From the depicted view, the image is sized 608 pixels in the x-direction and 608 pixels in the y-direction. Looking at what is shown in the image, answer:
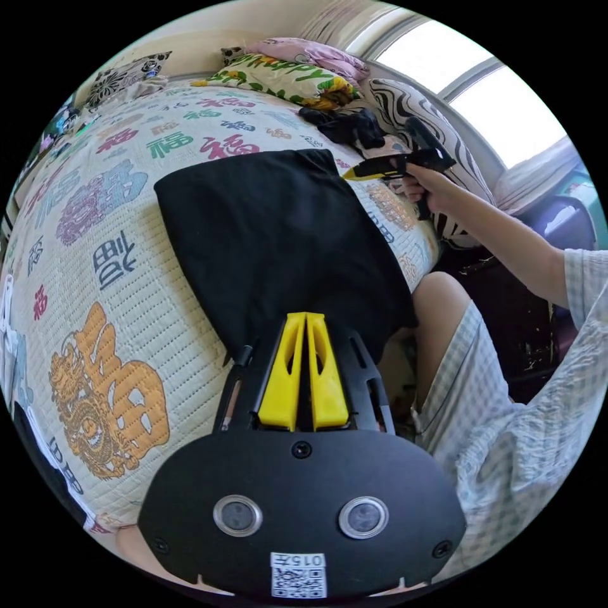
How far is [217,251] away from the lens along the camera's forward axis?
21.2cm

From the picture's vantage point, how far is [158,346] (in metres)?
0.17

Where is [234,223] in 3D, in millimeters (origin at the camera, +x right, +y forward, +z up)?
(-108, 233, 129)

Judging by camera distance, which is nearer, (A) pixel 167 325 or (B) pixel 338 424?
(B) pixel 338 424

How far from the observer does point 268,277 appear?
23.3 centimetres

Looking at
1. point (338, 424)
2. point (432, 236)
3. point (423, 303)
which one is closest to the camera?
point (338, 424)

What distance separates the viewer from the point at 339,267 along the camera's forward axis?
0.929ft

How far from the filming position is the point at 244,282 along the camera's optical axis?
0.22 metres

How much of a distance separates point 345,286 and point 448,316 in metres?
0.29

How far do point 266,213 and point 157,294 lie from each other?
19.8 cm

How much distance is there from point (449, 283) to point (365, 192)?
1.177 feet

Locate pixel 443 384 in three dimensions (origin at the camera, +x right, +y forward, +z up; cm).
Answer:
(28.1, 28.5, -15.3)

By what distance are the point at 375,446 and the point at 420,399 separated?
0.41m

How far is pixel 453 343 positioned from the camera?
30.8 cm

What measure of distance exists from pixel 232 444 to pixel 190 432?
179 millimetres

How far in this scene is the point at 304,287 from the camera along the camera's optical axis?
0.830 ft

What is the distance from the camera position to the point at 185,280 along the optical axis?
19.9cm

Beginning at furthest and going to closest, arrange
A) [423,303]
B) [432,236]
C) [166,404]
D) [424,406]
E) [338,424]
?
[432,236], [423,303], [424,406], [166,404], [338,424]

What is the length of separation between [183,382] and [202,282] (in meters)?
0.12

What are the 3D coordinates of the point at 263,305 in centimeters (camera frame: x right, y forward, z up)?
(-5.4, 22.0, 0.6)

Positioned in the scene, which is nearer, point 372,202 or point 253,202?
point 253,202

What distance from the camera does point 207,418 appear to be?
16.5 centimetres

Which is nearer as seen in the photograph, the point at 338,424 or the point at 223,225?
the point at 338,424
